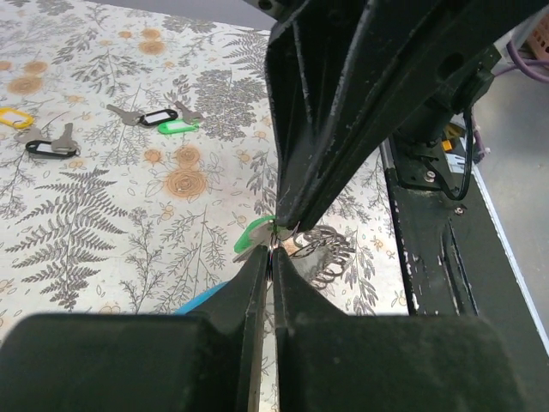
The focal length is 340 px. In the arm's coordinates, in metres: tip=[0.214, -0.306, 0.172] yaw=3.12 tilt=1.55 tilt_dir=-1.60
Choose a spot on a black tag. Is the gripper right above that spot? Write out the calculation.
Black tag: pixel (151, 119)
Spot straight below the gripper: (268, 252)
Gap right in the picture ≈ -0.133 m
Gap up in the picture ≈ 0.264 m
Picture right, in the arm's axes = (cos(yaw), sin(yaw)) = (cos(3.12), sin(3.12)) = (-1.000, 0.022)
Picture up, in the arm's axes = (-sin(yaw), cos(yaw)) = (-0.022, -1.000)
Move = gap right * picture right + gap up * picture up = -0.133 * (-1.000, 0.022) + 0.264 * (-0.022, -1.000) = (0.127, -0.267) m
Target = tip + move = (0.214, -0.306) + (0.127, -0.267) = (0.341, -0.573) m
Length of the move = sqrt(0.127^2 + (-0.267)^2) = 0.296 m
Lined up (within 0.02 m)? 0.296 >= 0.02, so no
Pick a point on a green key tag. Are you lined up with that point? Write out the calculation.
Green key tag: pixel (176, 126)
Spot straight below the gripper: (268, 252)
Gap right in the picture ≈ -0.102 m
Gap up in the picture ≈ 0.259 m
Picture right, in the arm's axes = (cos(yaw), sin(yaw)) = (cos(3.12), sin(3.12)) = (-1.000, 0.022)
Picture up, in the arm's axes = (-sin(yaw), cos(yaw)) = (-0.022, -1.000)
Move = gap right * picture right + gap up * picture up = -0.102 * (-1.000, 0.022) + 0.259 * (-0.022, -1.000) = (0.096, -0.261) m
Target = tip + move = (0.214, -0.306) + (0.096, -0.261) = (0.310, -0.567) m
Length of the move = sqrt(0.096^2 + (-0.261)^2) = 0.278 m
Lined up (within 0.02 m)? 0.278 >= 0.02, so no
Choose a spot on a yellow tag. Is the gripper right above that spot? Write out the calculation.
Yellow tag: pixel (15, 116)
Spot straight below the gripper: (268, 252)
Gap right in the picture ≈ -0.283 m
Gap up in the picture ≈ 0.247 m
Picture right, in the arm's axes = (cos(yaw), sin(yaw)) = (cos(3.12), sin(3.12)) = (-1.000, 0.022)
Picture up, in the arm's axes = (-sin(yaw), cos(yaw)) = (-0.022, -1.000)
Move = gap right * picture right + gap up * picture up = -0.283 * (-1.000, 0.022) + 0.247 * (-0.022, -1.000) = (0.278, -0.253) m
Target = tip + move = (0.214, -0.306) + (0.278, -0.253) = (0.492, -0.559) m
Length of the move = sqrt(0.278^2 + (-0.253)^2) = 0.376 m
Lined up (within 0.02 m)? 0.376 >= 0.02, so no
